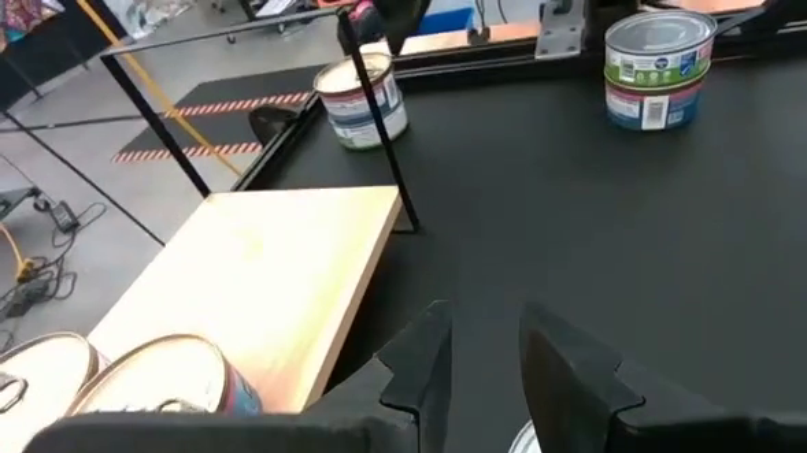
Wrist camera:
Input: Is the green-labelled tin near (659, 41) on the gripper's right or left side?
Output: right
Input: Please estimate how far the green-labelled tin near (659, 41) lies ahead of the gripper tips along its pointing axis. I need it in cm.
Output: ~31.4 cm
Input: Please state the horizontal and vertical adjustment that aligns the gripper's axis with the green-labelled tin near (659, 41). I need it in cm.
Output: right: 17.3 cm; up: 9.4 cm
